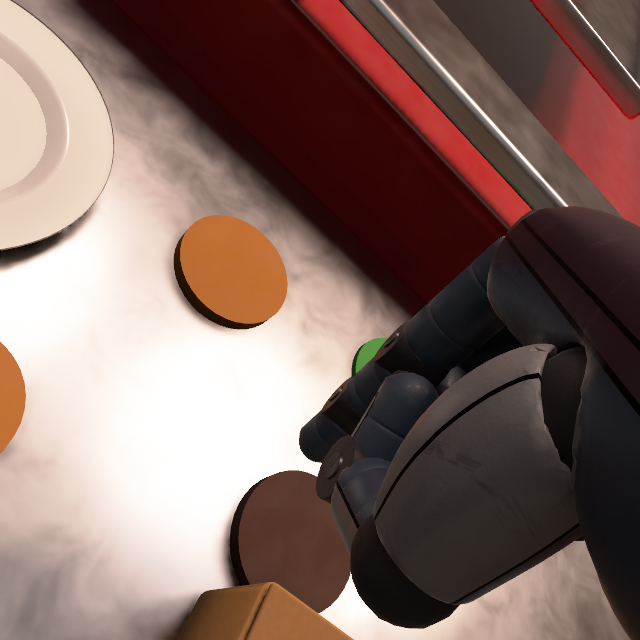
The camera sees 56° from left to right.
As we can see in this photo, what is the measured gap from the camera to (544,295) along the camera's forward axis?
0.291 ft

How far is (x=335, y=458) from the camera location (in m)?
0.12

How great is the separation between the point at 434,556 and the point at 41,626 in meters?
0.37

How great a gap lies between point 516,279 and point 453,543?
0.141 ft

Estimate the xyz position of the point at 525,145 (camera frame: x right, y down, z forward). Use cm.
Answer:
(20.0, -16.9, 58.1)

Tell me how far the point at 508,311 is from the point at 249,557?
39.8 centimetres

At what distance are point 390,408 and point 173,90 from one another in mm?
569

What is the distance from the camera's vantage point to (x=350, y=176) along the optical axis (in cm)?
70.9

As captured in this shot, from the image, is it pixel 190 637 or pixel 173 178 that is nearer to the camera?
pixel 190 637

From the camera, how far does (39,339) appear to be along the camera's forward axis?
1.407 feet

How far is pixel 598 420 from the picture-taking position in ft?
0.21

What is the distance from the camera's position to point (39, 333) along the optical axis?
431 mm

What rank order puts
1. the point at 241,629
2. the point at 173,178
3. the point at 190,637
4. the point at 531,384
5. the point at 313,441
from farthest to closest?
1. the point at 173,178
2. the point at 190,637
3. the point at 241,629
4. the point at 313,441
5. the point at 531,384

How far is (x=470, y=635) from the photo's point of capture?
0.56 metres

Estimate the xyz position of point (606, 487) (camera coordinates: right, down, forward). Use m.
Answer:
(0.030, 0.017, 0.062)

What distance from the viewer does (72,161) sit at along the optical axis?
484 mm

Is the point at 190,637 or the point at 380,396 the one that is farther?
the point at 190,637

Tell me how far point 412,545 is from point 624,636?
76.9 cm

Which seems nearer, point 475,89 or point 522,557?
point 522,557

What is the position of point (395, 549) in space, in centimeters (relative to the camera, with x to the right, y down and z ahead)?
(1.1, 3.3, 8.6)

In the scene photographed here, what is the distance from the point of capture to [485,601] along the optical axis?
584mm

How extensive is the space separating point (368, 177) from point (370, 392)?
594mm

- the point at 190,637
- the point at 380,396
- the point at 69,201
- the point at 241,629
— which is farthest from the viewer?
the point at 69,201
